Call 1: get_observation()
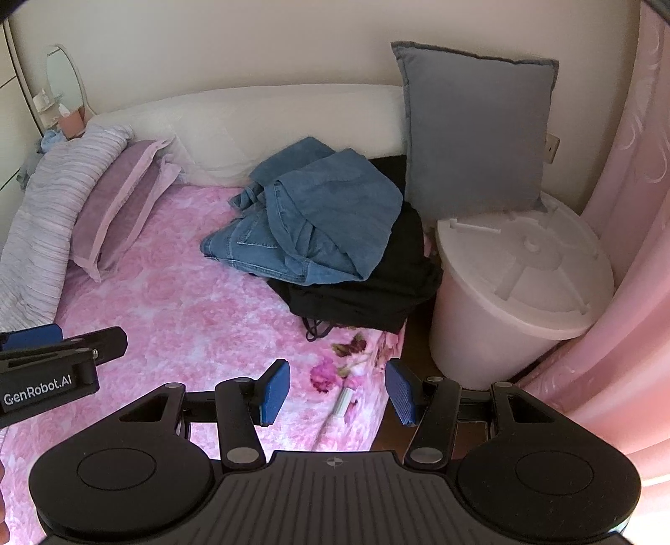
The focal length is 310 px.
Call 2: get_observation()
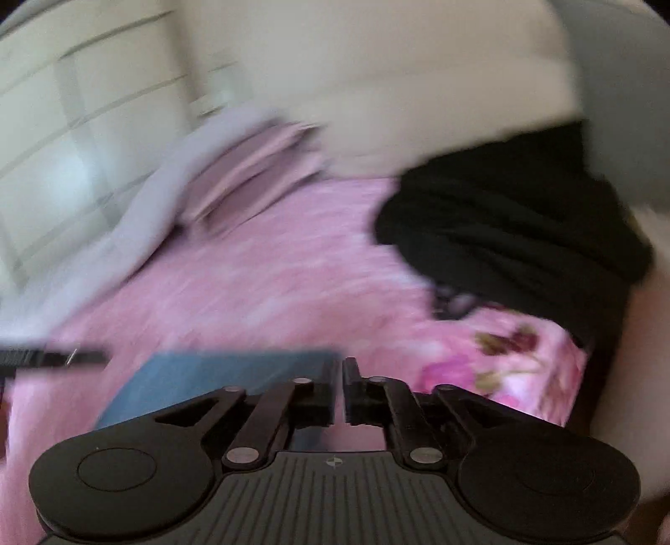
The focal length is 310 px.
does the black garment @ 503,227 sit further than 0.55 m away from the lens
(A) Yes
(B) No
B
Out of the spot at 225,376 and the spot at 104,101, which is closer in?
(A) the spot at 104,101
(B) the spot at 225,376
B
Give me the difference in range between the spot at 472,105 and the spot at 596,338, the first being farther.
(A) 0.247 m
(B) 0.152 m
A
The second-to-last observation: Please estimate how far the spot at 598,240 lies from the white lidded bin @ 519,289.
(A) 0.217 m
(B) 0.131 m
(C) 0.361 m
C
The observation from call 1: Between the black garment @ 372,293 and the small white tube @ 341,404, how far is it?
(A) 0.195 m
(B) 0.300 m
A
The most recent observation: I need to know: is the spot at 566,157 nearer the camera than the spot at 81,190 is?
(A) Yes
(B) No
A
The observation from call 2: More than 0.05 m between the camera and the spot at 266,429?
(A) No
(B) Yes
B
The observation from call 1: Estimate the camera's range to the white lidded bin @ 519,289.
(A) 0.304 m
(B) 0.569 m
B
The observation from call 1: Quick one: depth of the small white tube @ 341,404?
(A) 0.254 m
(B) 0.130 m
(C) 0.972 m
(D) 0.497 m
D
